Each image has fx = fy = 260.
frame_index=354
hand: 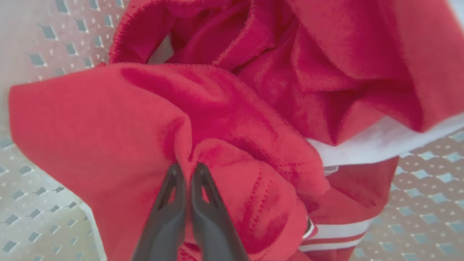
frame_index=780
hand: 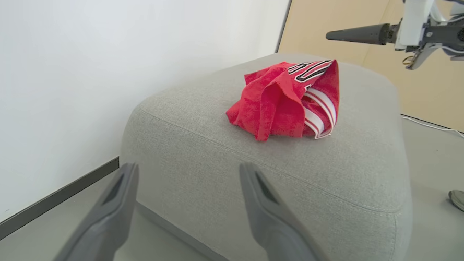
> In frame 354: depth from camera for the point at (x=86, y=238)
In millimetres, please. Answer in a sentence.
I'd say 168 millimeters.
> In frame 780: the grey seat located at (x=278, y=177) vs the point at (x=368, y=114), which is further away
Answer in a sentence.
That's the point at (x=368, y=114).
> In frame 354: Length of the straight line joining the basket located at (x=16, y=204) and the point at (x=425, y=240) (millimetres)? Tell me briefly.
Somewhere around 214 millimeters.
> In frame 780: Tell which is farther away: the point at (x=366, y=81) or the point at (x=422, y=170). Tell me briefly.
The point at (x=422, y=170), by depth.
